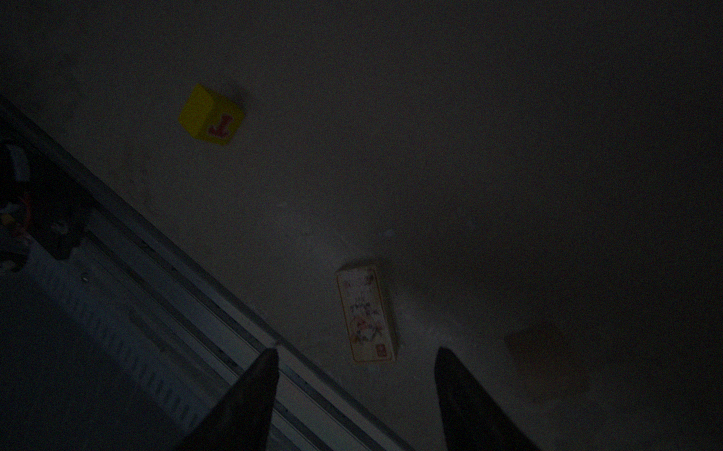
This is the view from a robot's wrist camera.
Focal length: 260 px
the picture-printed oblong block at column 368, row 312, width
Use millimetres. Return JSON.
{"result_mm": 30}

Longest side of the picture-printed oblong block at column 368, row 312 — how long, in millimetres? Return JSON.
{"result_mm": 61}

